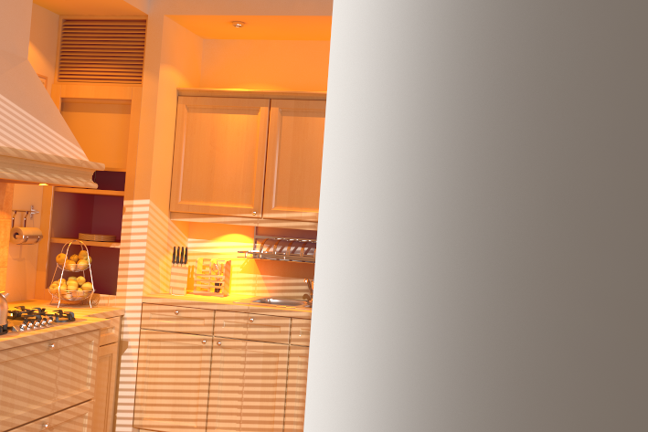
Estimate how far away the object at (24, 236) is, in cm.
460.2
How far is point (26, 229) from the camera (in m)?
4.544
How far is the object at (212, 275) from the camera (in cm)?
503.2
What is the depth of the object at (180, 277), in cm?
491.5
